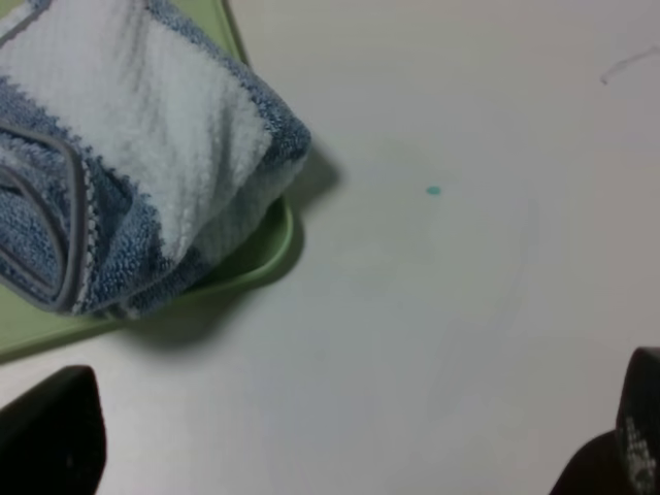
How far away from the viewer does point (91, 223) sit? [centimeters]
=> 28.2 cm.
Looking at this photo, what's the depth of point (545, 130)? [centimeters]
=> 40.1 cm.
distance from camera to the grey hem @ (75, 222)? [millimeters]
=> 277 mm.
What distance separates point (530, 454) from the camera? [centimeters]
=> 33.1 cm.
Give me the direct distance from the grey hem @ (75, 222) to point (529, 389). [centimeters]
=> 24.6 cm.
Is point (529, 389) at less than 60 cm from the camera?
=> Yes.
